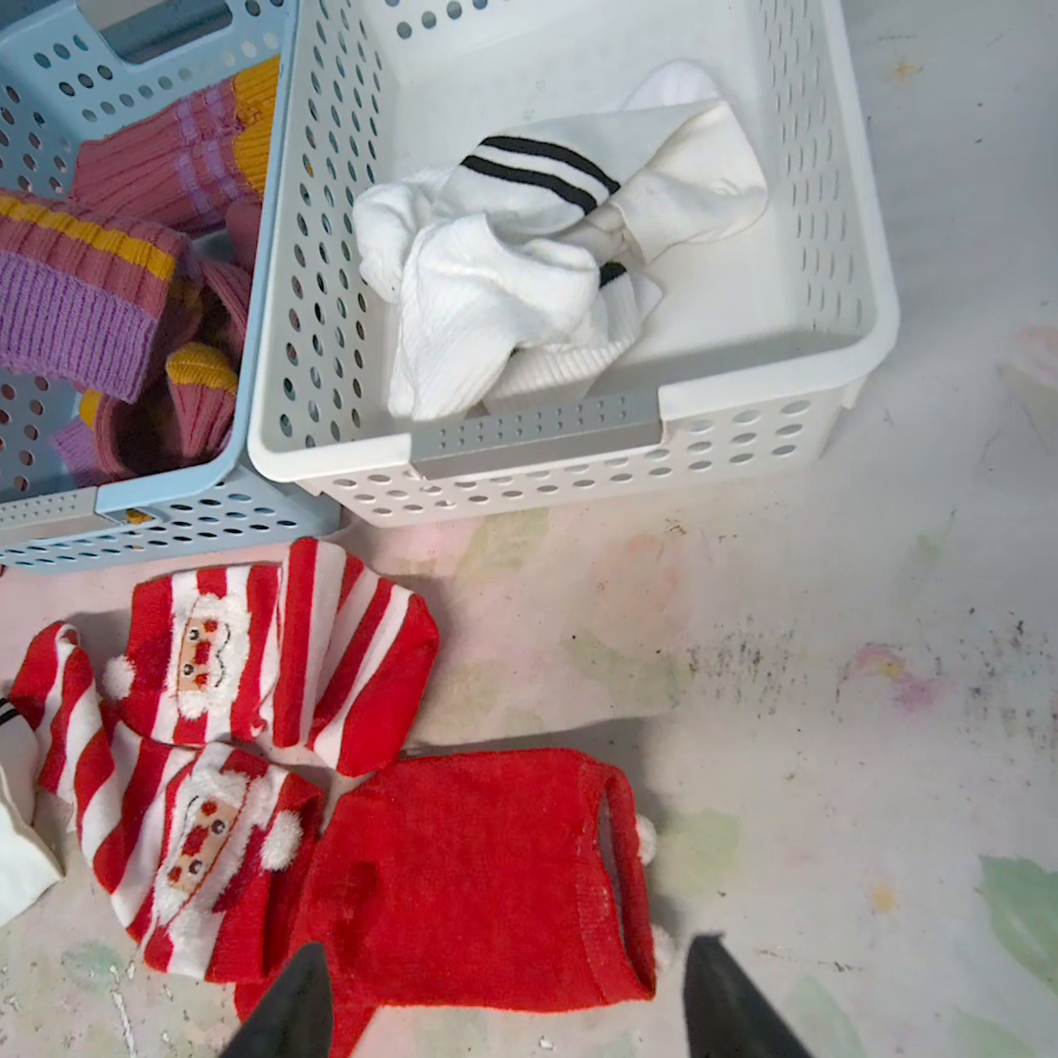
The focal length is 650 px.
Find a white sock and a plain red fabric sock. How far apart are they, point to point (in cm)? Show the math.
White sock: at (491, 297), depth ≈ 23.3 cm
Plain red fabric sock: at (458, 889), depth ≈ 24.4 cm
Gap across the image ≈ 20.3 cm
Depth gap = 24.4 - 23.3 = 1.1 cm
Straight-line distance = √(gap across the image² + depth gap²) = √(20.3² + 1.1²) = 20.3 cm
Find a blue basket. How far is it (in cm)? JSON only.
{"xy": [43, 525], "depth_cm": 26.3}
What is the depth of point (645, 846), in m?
0.234
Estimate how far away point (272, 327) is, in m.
0.251
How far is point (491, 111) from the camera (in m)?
0.355
